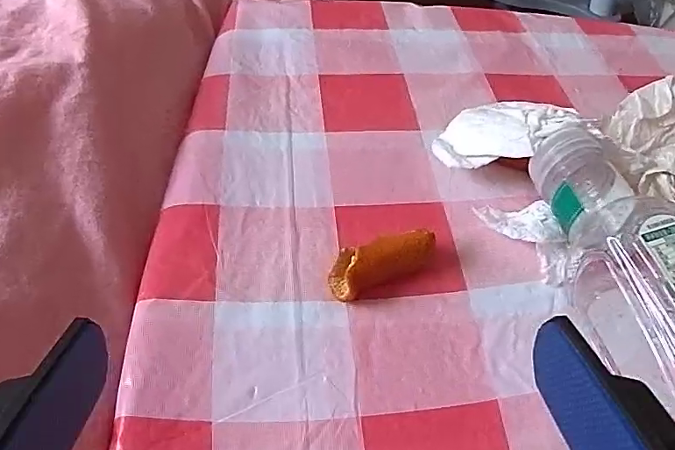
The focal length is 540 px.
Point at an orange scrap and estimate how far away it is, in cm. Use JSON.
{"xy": [391, 258], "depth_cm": 23.5}
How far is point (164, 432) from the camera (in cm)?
18.5
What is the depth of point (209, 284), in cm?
23.6
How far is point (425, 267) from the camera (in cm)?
24.9
